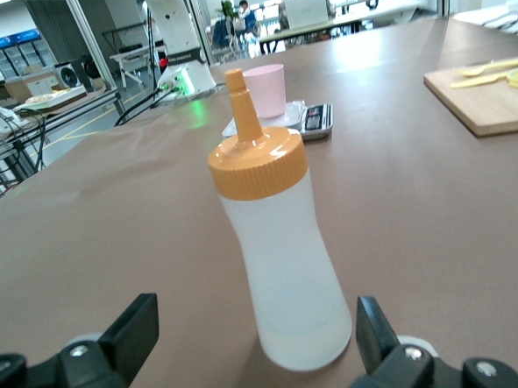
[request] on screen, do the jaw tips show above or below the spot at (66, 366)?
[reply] Above
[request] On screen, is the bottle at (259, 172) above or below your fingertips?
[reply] Above
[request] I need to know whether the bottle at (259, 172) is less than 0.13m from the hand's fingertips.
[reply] Yes
